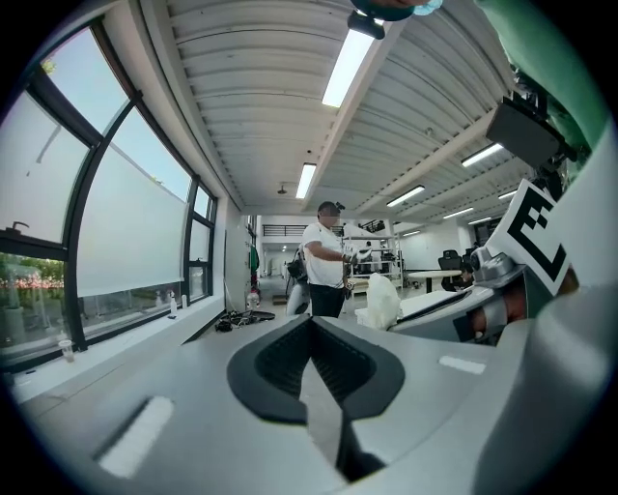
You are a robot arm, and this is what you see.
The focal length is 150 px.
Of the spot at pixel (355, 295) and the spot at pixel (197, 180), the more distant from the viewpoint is the spot at pixel (355, 295).
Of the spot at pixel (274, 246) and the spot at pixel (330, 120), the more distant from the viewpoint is the spot at pixel (274, 246).
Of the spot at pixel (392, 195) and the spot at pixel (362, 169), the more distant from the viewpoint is the spot at pixel (392, 195).
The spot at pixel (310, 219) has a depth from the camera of 5.14 m.
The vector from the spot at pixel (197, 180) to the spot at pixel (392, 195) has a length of 4.55 m.
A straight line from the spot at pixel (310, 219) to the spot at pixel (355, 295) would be 2.97 m long.
